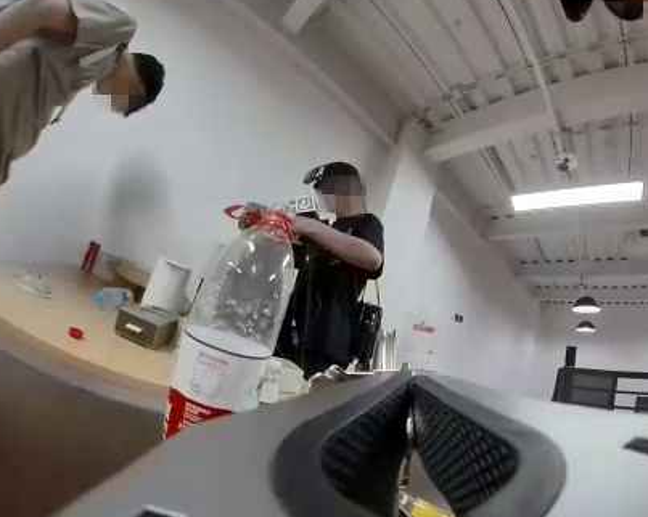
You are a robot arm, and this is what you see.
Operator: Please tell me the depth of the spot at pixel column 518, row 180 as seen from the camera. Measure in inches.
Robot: 74.7 inches
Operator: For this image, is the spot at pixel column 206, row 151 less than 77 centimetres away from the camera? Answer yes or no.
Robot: No
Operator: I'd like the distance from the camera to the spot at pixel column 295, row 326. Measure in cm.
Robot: 88.6 centimetres
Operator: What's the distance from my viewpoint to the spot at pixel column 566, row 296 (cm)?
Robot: 308.8 centimetres
